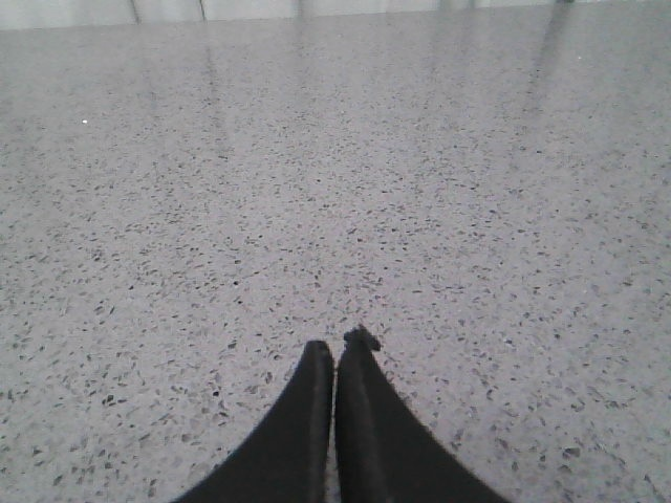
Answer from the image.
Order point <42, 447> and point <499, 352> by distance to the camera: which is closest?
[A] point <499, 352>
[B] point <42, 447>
[B]
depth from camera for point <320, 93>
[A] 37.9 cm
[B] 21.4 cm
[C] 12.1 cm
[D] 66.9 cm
[A]
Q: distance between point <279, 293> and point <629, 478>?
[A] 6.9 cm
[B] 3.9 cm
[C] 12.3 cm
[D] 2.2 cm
[C]
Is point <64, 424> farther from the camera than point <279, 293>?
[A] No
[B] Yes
[A]
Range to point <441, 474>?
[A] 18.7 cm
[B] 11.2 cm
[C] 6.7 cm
[C]
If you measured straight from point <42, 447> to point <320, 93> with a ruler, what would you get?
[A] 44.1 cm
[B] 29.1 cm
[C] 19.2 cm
[B]
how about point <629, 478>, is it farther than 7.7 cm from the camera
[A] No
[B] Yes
[B]
